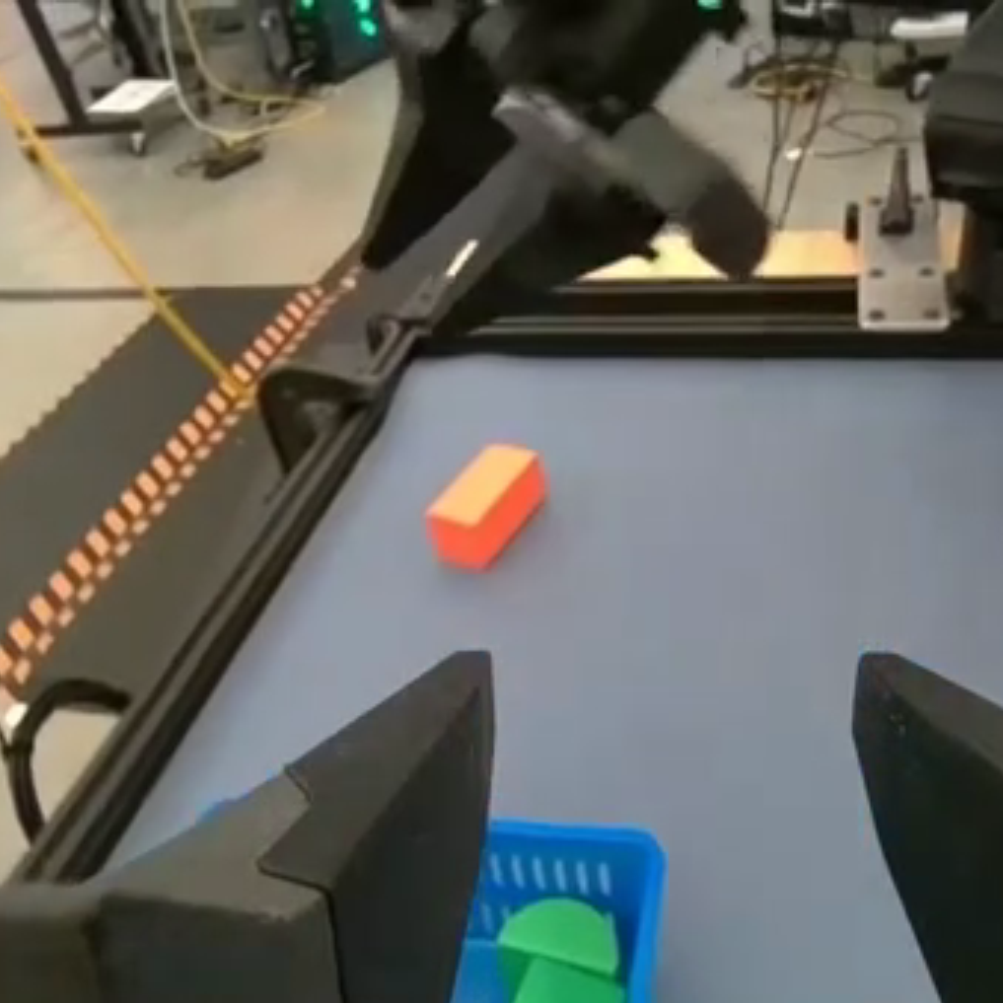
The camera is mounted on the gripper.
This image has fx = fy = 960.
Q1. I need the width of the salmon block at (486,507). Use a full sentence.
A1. The width across the salmon block at (486,507) works out to 43 millimetres.

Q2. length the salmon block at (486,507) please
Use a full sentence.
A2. Measured along its longest side, the salmon block at (486,507) is about 73 millimetres.

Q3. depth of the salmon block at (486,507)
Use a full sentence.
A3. Judging by eye, the salmon block at (486,507) is 464 millimetres from the camera.

